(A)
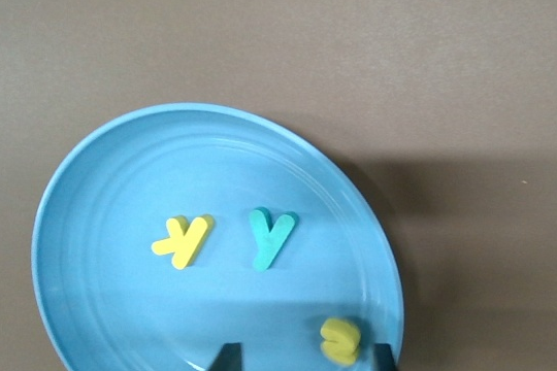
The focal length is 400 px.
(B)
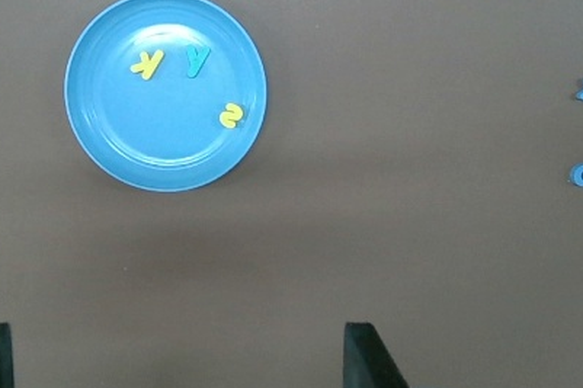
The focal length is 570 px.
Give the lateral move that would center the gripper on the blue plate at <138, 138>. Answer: 6.8 cm left
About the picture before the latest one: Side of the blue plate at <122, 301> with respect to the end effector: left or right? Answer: Left
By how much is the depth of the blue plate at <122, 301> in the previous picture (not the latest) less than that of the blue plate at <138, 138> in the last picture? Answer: 34.7 cm
